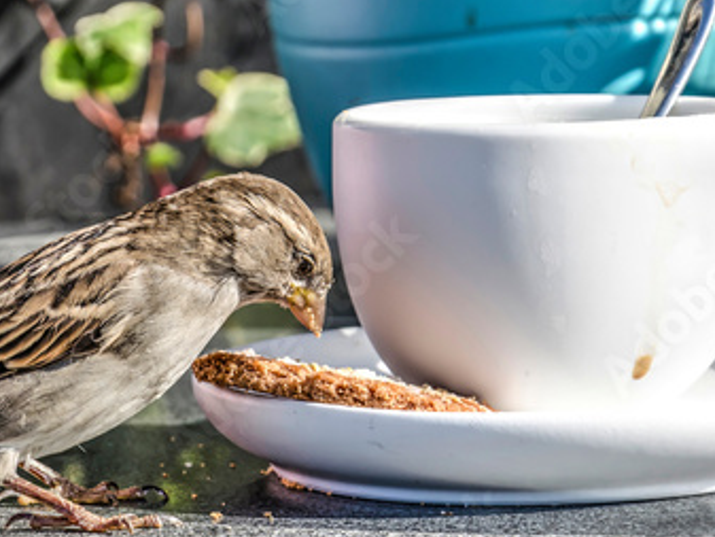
Prompt: Please tell me the depth of the white coffee cup as seen from the camera. Use cm.
Response: 46.7

Prompt: What size is the biscuit along its longest edge? Use cm.
Response: 6.4

